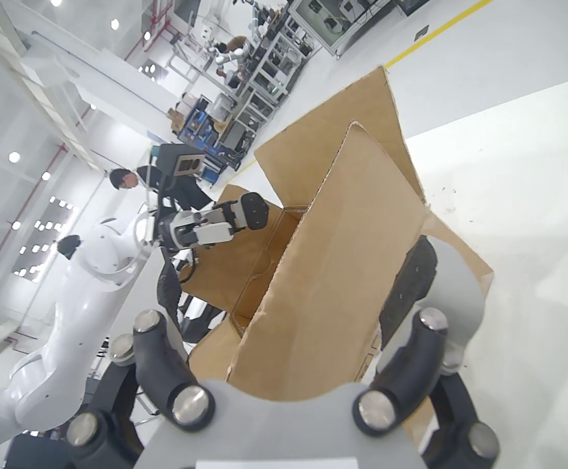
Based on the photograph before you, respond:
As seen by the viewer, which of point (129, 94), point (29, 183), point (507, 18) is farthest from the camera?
point (29, 183)

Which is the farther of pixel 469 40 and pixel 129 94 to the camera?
pixel 129 94

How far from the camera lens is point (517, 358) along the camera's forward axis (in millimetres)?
224

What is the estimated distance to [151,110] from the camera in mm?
4995

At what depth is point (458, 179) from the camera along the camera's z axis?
374 millimetres

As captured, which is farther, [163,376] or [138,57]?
[138,57]

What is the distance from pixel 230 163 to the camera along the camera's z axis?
5.591m

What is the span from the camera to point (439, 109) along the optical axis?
4.389 feet

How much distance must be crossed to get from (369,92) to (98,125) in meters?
7.911

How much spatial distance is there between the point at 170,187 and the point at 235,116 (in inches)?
210.72

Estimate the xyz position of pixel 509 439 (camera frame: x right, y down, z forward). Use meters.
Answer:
(0.214, 0.194, 0.199)

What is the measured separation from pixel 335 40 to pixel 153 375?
4166mm

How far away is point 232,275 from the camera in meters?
0.448

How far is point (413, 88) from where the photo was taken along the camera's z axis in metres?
1.637

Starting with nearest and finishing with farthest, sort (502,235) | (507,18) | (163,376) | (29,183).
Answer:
(163,376)
(502,235)
(507,18)
(29,183)

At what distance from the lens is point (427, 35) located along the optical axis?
5.873 ft

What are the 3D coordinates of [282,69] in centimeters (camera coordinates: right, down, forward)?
(-5.1, -320.4, 472.7)

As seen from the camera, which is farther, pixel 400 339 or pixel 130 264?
pixel 130 264

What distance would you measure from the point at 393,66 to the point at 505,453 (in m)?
2.515

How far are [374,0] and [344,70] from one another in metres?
0.750

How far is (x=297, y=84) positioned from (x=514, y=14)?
4.037 meters

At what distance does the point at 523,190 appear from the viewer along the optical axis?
0.288m

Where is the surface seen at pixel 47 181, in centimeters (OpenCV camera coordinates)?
(-595.4, -132.9, 596.2)
